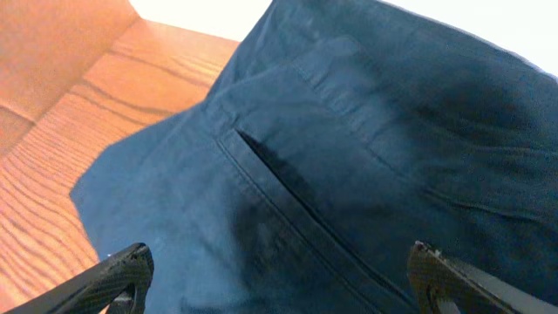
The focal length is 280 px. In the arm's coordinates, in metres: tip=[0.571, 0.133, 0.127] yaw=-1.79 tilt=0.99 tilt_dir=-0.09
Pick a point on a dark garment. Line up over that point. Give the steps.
Dark garment: at (364, 143)
Where the gripper would land: (300, 278)
Gap right in the picture ≈ 0.041 m
Gap up in the picture ≈ 0.071 m
Picture right, in the arm's axes = (cos(yaw), sin(yaw)) = (cos(-1.79), sin(-1.79)) = (-0.217, -0.976)
Picture up, in the arm's axes = (-sin(yaw), cos(yaw)) = (0.976, -0.217)
Move = gap right · picture right + gap up · picture up = 0.041 · (-0.217, -0.976) + 0.071 · (0.976, -0.217) = (0.060, -0.055) m
New position = tip + move = (0.571, 0.133) + (0.060, -0.055) = (0.631, 0.078) m
Distance to move = √(0.060² + (-0.055)²) = 0.081 m
Lined up before the move (within 0.02 m)? 0.081 ≥ 0.02, so no
